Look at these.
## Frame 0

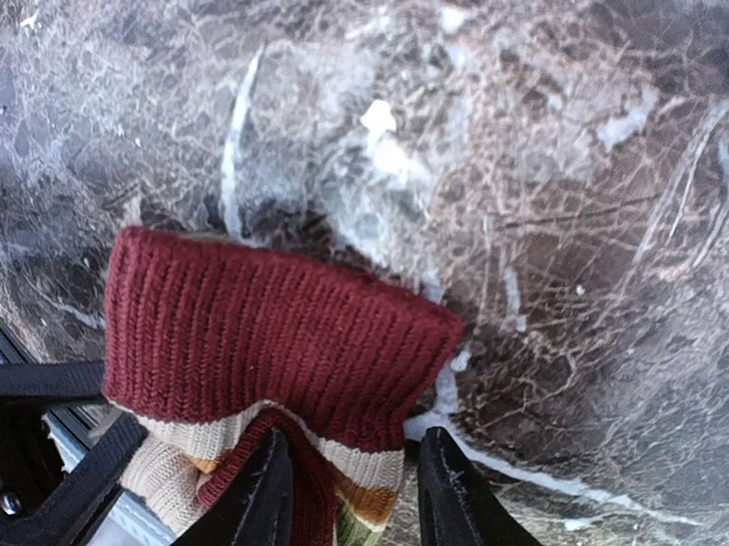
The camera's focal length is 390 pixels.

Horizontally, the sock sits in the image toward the left.
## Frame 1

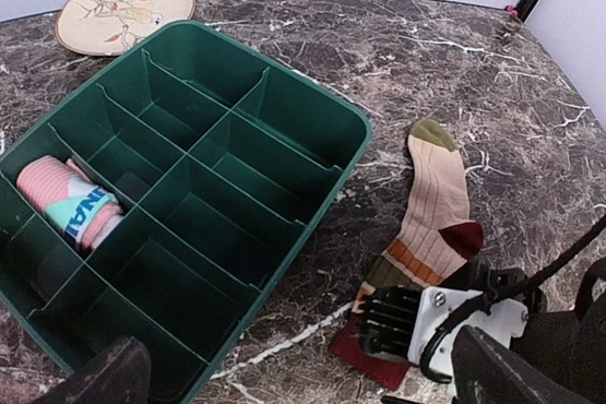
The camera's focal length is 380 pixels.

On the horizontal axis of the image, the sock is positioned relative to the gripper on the right.
